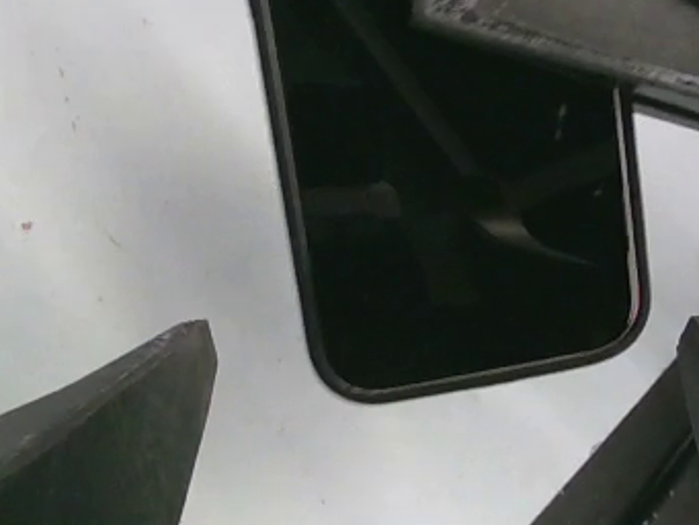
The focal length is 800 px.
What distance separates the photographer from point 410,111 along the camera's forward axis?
160 millimetres

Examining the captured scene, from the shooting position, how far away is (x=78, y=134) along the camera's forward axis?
1.310ft

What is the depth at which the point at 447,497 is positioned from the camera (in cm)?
37.0

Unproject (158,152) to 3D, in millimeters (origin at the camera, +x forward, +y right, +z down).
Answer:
(407, -93, -54)

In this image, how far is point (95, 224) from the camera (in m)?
0.38

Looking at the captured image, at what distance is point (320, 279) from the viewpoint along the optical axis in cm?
16.2

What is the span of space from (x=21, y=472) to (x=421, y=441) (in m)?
0.30

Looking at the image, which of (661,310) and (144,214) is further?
(661,310)

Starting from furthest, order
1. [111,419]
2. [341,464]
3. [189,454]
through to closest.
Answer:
[341,464] → [189,454] → [111,419]

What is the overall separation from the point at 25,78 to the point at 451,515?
0.29 m

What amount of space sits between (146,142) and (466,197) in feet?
0.92

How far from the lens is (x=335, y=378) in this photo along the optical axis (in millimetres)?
166

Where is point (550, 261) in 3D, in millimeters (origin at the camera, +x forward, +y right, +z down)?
(164, 42, 0)

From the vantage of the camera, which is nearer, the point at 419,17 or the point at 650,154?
the point at 419,17

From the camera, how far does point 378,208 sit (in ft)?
0.53

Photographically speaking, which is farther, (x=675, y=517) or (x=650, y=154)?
(x=650, y=154)

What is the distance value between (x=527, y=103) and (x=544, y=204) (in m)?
0.02

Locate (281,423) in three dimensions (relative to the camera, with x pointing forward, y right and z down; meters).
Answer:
(0.365, -0.029, 0.071)

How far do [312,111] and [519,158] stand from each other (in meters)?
0.04

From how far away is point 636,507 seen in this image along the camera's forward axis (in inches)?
15.34

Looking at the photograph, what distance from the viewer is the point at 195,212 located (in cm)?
39.8

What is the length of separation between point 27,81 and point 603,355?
1.093ft

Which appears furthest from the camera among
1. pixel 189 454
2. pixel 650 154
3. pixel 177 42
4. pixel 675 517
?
pixel 650 154
